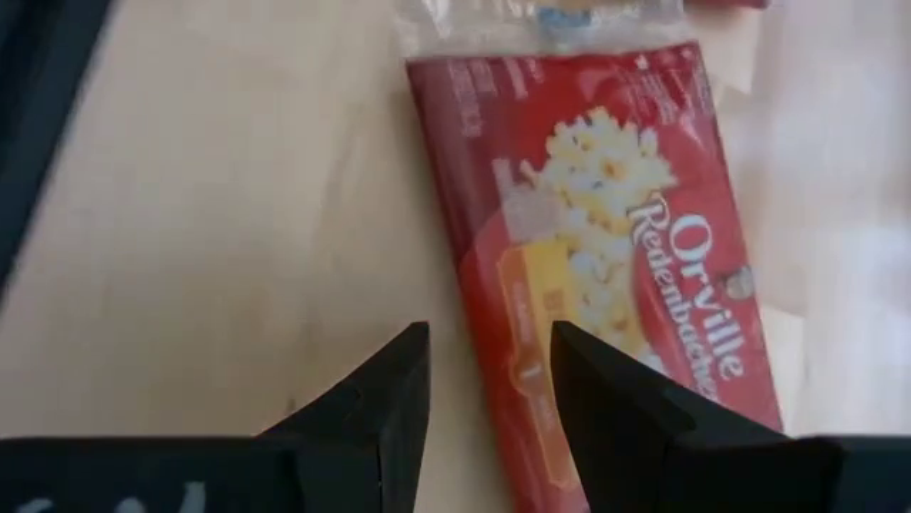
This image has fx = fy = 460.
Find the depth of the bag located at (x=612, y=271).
~4.9 inches
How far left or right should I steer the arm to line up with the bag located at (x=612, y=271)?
1.3 inches to the right
